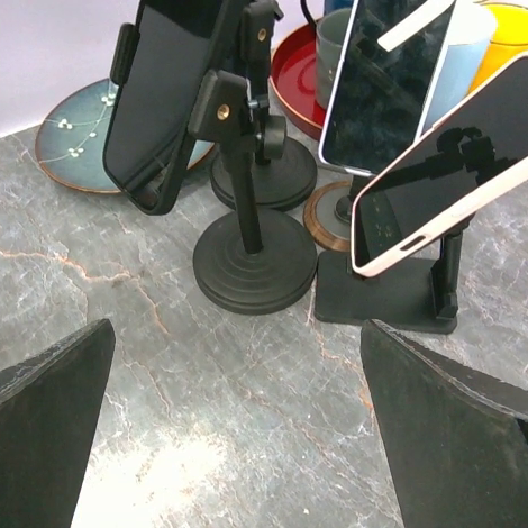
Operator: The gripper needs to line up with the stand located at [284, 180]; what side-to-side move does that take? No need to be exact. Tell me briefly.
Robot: 0.05 m to the right, roughly.
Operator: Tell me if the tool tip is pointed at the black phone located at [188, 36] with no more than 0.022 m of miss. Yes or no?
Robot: no
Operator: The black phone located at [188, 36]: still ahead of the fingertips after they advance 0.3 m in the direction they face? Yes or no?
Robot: no
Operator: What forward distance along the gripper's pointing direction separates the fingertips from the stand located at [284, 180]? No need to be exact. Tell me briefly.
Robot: 0.27 m in the pointing direction.
